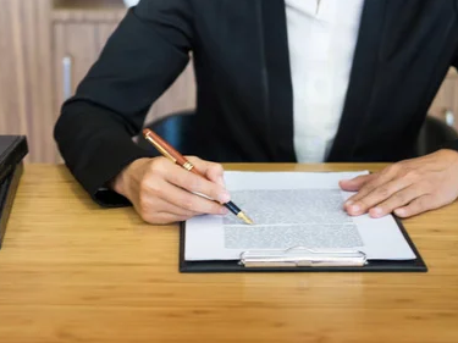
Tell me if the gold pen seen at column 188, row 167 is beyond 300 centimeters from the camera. no
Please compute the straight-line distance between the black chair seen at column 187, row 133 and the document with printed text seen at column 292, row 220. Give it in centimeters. 51.8
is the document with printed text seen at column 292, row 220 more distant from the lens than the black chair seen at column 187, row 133 no
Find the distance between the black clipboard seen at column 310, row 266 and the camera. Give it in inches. 46.9
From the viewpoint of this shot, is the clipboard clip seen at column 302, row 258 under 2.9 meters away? yes
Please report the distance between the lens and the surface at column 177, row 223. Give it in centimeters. 131.2
